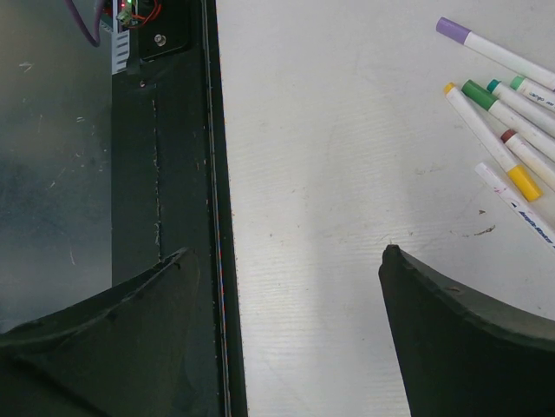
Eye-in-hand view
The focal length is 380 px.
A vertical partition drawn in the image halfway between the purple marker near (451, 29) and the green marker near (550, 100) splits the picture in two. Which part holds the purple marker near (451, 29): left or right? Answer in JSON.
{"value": "left"}
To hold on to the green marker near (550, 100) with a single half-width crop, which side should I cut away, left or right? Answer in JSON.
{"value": "left"}
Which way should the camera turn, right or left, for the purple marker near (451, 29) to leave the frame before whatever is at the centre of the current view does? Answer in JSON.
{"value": "left"}
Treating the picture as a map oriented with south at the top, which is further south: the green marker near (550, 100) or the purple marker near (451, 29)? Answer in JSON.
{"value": "the purple marker"}
